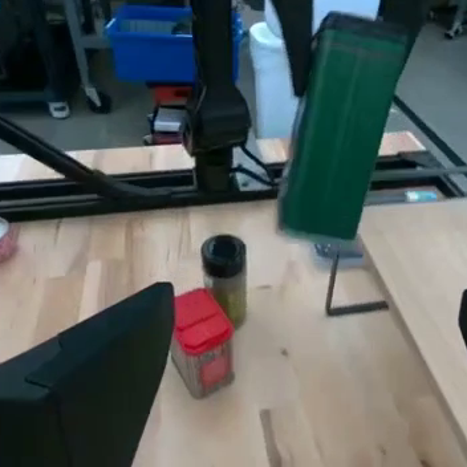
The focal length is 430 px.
Left or right: which way must the jaws travel to line up with the dark green block at x=337, y=129?
[A] left
[B] right
Answer:
[B] right
on the wrist cam picture how far up or down is the dark green block at x=337, y=129 from where the fingers aim
[A] up: 3.5 cm
[B] down: 3.5 cm
Answer:
[A] up: 3.5 cm
how far ahead of the gripper tips is the dark green block at x=337, y=129 along its axis
[A] 6.5 cm
[B] 13.5 cm
[C] 3.2 cm
Answer:
[A] 6.5 cm
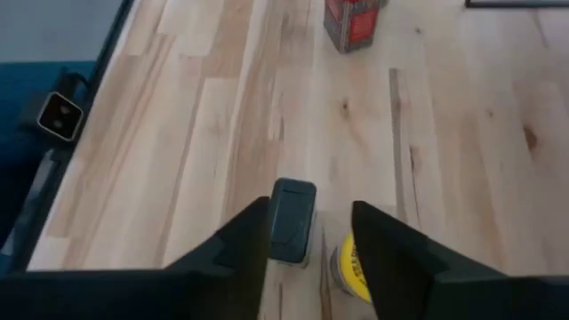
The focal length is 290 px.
on the wrist cam picture how far up or down is the black square tin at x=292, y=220 from where the fingers aim
[A] up: 5.2 cm
[B] down: 5.2 cm
Answer:
[B] down: 5.2 cm
how far ahead of the gripper tips is the black square tin along its axis
[A] 15.7 cm
[B] 7.7 cm
Answer:
[B] 7.7 cm
